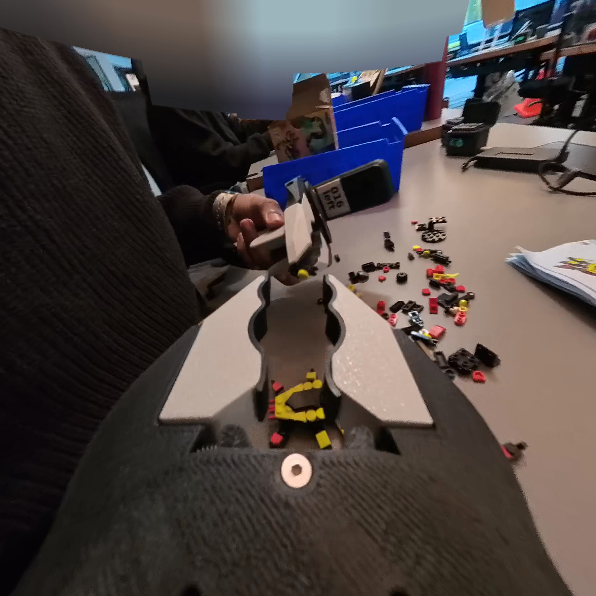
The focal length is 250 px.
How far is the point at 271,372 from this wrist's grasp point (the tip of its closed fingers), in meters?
0.134

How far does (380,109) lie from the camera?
728 millimetres

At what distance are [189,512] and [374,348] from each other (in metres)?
0.063

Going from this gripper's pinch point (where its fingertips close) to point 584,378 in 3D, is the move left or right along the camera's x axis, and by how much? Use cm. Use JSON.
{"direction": "right", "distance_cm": 20.7}

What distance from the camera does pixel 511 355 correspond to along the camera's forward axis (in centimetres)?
20.6

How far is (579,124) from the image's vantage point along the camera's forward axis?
1707mm

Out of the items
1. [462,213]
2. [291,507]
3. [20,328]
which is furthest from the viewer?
[462,213]

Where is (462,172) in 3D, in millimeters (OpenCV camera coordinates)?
(337, -256, 510)

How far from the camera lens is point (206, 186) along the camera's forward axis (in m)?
1.014

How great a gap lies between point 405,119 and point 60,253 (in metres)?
0.914

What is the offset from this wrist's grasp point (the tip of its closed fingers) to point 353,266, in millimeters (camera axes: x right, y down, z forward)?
(78, -31, 201)

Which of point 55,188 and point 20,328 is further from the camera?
point 55,188

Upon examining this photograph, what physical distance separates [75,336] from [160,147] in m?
1.065

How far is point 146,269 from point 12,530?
16.2 centimetres

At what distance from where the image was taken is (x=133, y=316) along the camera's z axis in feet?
0.595

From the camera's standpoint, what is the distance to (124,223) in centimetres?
19.2

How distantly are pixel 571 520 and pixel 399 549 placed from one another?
175 millimetres

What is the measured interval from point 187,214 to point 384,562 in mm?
402

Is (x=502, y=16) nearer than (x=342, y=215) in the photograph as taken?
No

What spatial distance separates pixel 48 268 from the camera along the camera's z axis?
0.132 meters

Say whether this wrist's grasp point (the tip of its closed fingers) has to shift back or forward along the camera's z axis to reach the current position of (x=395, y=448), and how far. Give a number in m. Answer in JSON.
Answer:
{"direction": "back", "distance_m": 0.093}

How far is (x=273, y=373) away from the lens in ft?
0.813

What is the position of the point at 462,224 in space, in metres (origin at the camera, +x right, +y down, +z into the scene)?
(0.242, -0.108, 0.368)

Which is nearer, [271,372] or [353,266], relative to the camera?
[271,372]

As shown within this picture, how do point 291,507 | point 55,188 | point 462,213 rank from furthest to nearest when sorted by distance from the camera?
point 462,213 > point 55,188 > point 291,507

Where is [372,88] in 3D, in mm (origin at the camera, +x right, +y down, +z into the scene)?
(301, -847, 1013)

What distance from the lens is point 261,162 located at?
3.096ft
